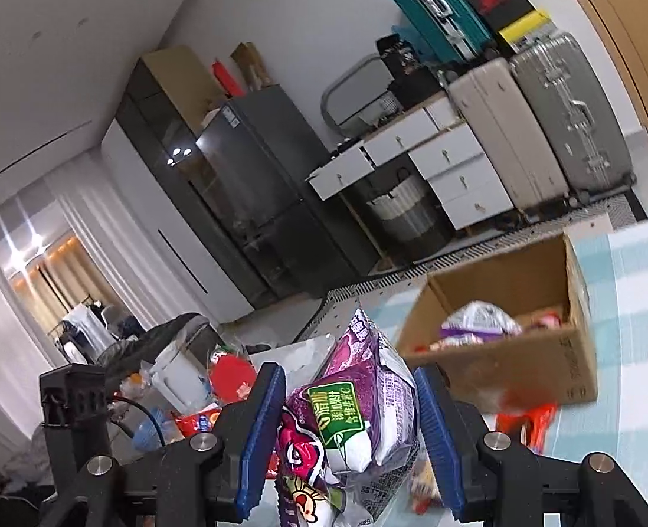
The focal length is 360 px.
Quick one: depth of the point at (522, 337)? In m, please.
Around 0.291 m.
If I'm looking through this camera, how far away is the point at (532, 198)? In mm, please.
Around 1821 mm.
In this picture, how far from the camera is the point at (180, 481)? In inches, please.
Around 2.4 in.
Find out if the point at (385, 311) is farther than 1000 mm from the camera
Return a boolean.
False
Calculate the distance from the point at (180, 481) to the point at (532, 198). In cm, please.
Around 218.9 cm.
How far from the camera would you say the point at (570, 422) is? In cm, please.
Around 27.6 cm.
